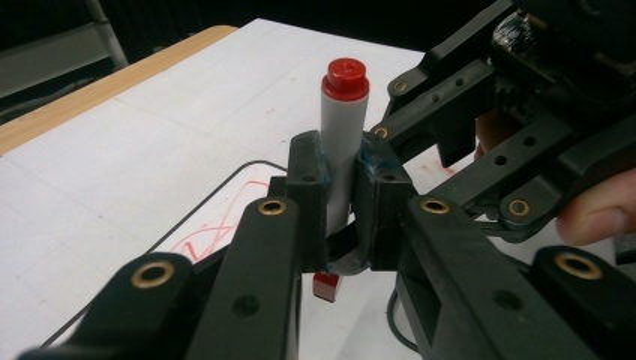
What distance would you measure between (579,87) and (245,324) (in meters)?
0.12

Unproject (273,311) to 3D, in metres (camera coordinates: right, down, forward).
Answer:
(-0.007, 0.021, 0.051)

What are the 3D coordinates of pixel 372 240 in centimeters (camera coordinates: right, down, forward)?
(1.6, 1.7, 9.4)

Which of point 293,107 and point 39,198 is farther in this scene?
point 293,107

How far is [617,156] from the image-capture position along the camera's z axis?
99 mm

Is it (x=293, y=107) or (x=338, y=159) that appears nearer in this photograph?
(x=338, y=159)

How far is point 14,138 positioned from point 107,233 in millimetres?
222

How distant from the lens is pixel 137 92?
391 mm

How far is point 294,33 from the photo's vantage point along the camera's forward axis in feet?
1.68

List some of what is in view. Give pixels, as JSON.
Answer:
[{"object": "white marker", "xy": [341, 141]}]

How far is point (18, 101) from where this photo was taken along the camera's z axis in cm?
128.3

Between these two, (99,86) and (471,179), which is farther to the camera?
(99,86)

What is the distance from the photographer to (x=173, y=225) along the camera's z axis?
247 mm

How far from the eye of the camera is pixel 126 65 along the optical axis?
4.972 ft

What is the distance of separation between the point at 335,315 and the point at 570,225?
0.13 metres

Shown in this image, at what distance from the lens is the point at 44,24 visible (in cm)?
126.0

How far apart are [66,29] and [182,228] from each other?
1.56 meters

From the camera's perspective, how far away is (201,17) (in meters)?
1.41
